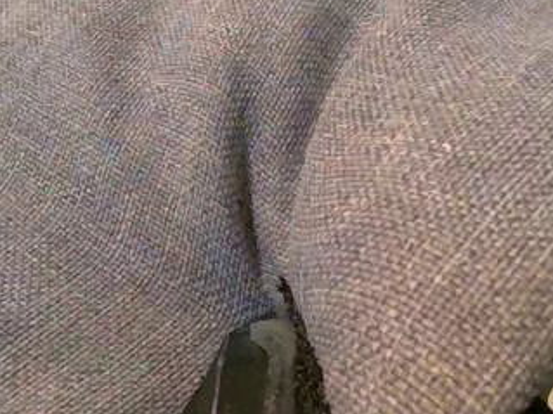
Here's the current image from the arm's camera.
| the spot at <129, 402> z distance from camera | 9.2 cm |
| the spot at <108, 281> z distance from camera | 10.1 cm |
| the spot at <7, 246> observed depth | 10.2 cm |
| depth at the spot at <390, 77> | 9.8 cm |
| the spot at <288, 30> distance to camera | 11.3 cm |
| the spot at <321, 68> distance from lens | 11.1 cm |
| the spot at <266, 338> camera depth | 8.3 cm |
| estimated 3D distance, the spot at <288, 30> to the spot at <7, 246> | 5.4 cm |
